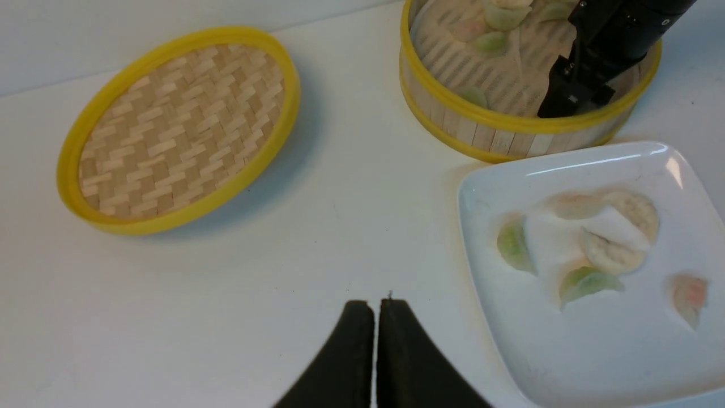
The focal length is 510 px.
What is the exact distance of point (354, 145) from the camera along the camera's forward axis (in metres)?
0.539

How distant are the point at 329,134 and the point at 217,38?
16.4 cm

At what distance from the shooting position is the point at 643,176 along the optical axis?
0.507m

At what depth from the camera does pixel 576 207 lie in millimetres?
492

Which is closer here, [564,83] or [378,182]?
[564,83]

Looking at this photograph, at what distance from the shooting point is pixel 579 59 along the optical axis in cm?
43.5

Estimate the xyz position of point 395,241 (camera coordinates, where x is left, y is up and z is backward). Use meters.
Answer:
(-0.031, -0.030, -0.486)

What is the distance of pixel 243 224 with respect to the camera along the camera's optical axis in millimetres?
498

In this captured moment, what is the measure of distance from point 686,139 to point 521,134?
19.7 cm

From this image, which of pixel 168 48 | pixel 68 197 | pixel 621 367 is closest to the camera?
pixel 621 367

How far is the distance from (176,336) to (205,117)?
0.222 meters

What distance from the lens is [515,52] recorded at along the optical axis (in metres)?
0.553

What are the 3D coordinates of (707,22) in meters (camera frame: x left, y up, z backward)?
(-0.413, 0.225, -0.614)

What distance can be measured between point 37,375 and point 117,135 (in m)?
0.243

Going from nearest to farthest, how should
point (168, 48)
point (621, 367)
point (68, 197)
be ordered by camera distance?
1. point (621, 367)
2. point (68, 197)
3. point (168, 48)

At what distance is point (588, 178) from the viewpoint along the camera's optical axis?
50.7cm

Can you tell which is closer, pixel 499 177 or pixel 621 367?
pixel 621 367

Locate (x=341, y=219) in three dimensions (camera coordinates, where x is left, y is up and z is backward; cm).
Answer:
(2.1, -1.0, -49.8)

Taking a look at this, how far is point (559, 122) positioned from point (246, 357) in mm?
349

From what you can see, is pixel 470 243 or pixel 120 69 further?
pixel 120 69

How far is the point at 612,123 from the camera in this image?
1.617 feet

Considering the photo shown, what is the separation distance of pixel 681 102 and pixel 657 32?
0.207 metres

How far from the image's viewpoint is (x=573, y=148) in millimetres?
506
